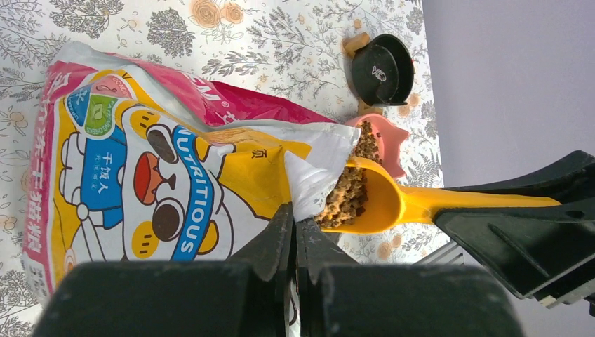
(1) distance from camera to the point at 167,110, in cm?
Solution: About 21.6 cm
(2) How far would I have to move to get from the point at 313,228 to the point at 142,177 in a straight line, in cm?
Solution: About 13.0 cm
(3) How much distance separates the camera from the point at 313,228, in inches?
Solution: About 4.2 in
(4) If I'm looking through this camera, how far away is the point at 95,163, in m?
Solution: About 0.205 m
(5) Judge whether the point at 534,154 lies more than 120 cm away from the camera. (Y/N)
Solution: N
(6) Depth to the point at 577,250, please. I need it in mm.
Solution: About 189 mm
